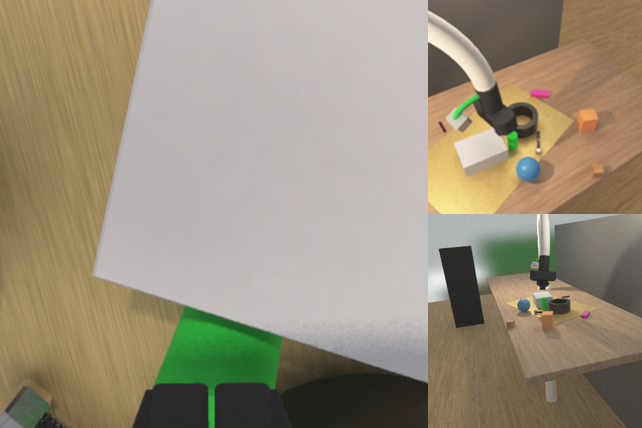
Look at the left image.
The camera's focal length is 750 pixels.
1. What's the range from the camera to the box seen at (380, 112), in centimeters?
14.2 cm.
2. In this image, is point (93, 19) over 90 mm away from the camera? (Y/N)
Y.
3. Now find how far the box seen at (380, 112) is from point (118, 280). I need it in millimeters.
67 mm.
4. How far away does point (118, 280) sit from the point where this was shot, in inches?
6.6 in.
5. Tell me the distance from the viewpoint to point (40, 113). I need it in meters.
0.211 m.
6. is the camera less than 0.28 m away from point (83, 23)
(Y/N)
Y.
